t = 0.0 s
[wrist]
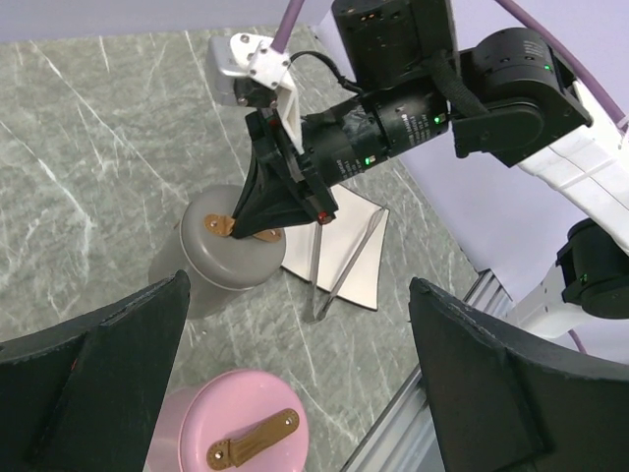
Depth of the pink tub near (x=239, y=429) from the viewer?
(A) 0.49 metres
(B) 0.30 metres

B

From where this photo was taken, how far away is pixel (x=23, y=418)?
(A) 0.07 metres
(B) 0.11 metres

A

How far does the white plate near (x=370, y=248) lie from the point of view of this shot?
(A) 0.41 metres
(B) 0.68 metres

B

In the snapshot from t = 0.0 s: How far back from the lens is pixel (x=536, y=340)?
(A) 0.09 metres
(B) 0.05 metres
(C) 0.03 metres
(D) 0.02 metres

A

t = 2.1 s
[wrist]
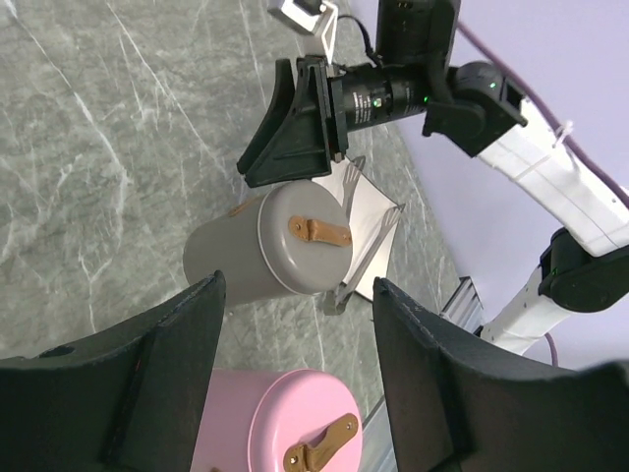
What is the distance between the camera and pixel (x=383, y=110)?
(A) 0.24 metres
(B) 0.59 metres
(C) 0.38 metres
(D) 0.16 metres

C

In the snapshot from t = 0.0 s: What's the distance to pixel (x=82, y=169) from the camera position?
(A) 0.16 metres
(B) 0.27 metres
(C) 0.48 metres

C

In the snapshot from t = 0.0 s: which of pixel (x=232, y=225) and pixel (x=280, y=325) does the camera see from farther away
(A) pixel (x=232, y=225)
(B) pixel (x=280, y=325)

B

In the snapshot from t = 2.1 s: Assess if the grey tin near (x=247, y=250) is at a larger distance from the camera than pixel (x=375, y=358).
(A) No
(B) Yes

A

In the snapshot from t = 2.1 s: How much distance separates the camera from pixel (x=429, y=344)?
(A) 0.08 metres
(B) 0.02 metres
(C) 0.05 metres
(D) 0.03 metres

A

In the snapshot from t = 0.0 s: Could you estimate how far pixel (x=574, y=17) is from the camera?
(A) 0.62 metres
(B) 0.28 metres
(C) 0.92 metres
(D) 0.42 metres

A

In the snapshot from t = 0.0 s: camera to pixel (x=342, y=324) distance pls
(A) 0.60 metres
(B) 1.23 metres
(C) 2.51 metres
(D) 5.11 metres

A

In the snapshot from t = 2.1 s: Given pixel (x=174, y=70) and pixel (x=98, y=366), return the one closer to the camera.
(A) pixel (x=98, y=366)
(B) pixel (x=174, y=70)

A

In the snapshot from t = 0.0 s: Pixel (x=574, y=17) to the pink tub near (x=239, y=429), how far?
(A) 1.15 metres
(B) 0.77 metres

B

